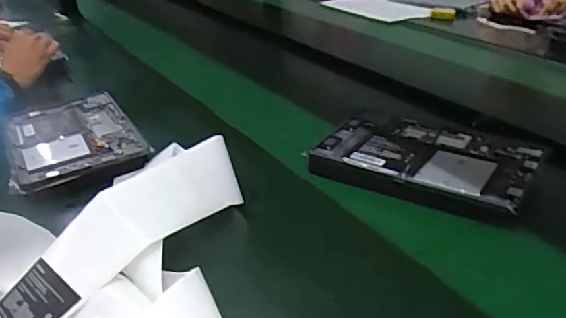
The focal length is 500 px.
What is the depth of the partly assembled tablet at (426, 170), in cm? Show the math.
Opposite edges: (323, 138), (528, 188)
Real size: about 26.6 cm
Apparent size = sqrt((528 - 323)^2 + (188 - 138)^2) = 211 px
Distance = focal length * real size / apparent size = 500 * 26.6 / 211 = 63.0 cm
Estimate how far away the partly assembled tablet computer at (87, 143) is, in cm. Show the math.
Opposite edges: (9, 187), (152, 149)
Real size: about 21.5 cm
Apparent size = sqrt((152 - 9)^2 + (187 - 149)^2) = 148 px
Distance = focal length * real size / apparent size = 500 * 21.5 / 148 = 72.6 cm
